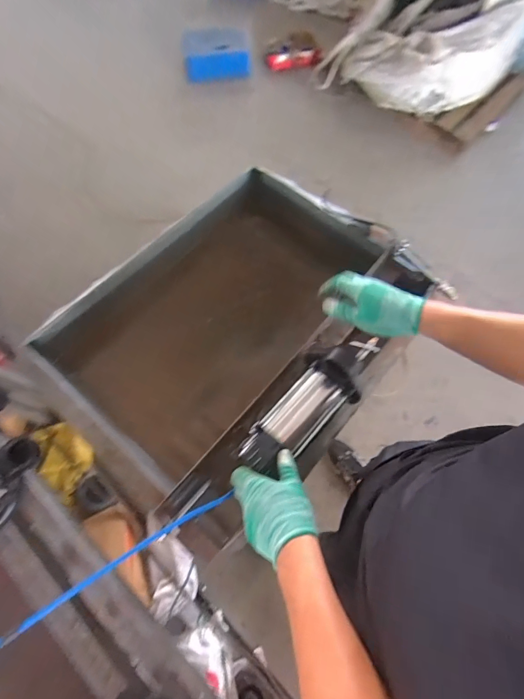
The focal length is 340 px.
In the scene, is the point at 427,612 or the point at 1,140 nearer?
the point at 427,612

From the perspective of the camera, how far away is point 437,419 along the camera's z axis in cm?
137.5

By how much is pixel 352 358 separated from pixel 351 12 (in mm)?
2378

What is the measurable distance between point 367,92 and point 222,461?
2.129 metres

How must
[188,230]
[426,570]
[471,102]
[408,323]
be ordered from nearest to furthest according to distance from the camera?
[426,570] < [408,323] < [188,230] < [471,102]

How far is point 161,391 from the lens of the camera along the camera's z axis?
33.06 inches

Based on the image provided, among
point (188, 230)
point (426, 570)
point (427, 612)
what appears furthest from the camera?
point (188, 230)

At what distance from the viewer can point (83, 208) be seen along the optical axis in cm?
195.8

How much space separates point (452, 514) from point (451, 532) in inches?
0.71

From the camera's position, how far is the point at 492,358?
1.476 ft

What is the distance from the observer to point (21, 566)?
54.6 centimetres

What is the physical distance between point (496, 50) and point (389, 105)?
524mm

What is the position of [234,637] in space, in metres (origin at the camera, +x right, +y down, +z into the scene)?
(-0.083, 0.880, 1.049)

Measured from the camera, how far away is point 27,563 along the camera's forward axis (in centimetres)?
55.1

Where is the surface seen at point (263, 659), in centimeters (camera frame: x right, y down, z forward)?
(0.4, 96.9, 107.4)

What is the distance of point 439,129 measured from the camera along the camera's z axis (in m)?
1.867

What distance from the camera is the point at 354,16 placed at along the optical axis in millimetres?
1903

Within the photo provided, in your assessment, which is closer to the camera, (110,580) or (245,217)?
(110,580)

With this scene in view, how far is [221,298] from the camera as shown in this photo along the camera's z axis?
89.9cm

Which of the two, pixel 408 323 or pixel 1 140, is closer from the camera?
pixel 408 323

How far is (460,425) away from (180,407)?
44.21 inches

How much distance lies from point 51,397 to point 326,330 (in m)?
0.535

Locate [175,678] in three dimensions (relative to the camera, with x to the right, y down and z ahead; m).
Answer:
(-0.126, 0.482, 0.502)
